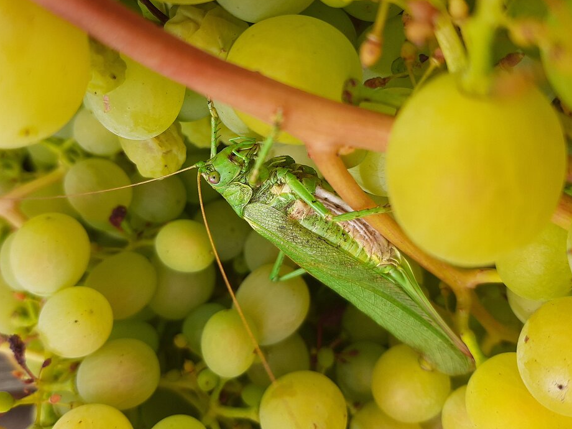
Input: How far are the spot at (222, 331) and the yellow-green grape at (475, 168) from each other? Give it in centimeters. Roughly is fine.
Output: 6 cm
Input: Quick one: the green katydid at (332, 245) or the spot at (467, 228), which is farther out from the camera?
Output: the green katydid at (332, 245)
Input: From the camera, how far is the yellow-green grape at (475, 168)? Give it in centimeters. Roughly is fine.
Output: 6 cm
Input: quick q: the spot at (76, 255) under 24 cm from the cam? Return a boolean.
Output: true
